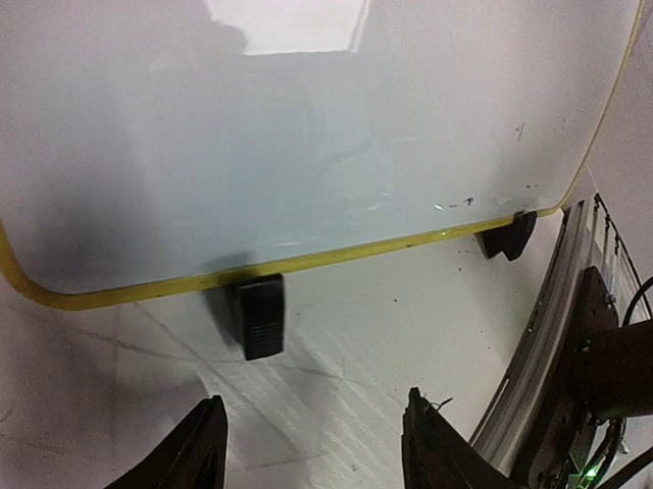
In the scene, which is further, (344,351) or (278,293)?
(344,351)

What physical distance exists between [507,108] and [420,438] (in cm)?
12.5

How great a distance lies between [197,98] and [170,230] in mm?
41

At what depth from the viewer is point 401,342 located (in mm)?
149

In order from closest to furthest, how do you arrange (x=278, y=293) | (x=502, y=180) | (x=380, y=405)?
(x=278, y=293)
(x=380, y=405)
(x=502, y=180)

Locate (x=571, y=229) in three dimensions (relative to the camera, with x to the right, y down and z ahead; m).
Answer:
(0.236, -0.008, 0.264)

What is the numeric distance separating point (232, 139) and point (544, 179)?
0.184 metres

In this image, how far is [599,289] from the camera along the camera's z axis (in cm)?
22.2

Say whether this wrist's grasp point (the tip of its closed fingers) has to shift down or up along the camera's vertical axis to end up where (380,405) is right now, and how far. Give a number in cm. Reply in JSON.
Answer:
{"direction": "down", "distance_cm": 1.9}

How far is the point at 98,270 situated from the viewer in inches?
3.68

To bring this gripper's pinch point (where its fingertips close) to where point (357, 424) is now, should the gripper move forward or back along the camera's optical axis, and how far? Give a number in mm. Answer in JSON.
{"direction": "forward", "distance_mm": 33}

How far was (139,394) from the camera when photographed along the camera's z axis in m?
0.098

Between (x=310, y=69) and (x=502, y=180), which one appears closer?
(x=310, y=69)

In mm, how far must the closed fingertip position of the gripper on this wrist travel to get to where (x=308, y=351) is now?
37

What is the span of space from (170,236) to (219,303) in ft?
0.113

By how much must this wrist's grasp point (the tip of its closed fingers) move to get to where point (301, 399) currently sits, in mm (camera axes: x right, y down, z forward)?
(-6, 9, 27)

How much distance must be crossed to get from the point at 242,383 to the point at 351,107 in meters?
0.098

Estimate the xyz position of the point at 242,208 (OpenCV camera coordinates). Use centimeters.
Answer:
(-2.3, -0.9, 10.3)

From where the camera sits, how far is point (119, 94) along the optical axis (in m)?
0.065

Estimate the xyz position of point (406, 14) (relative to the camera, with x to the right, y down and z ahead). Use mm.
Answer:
(24, -62, 80)

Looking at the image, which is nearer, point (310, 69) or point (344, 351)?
point (310, 69)

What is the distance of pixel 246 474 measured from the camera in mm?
102

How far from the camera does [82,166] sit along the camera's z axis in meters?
0.071

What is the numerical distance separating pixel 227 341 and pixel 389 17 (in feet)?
0.380

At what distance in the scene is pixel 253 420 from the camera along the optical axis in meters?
0.111

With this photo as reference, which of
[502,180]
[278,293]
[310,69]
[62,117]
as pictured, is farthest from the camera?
[502,180]

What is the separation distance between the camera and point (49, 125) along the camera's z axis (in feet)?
0.200
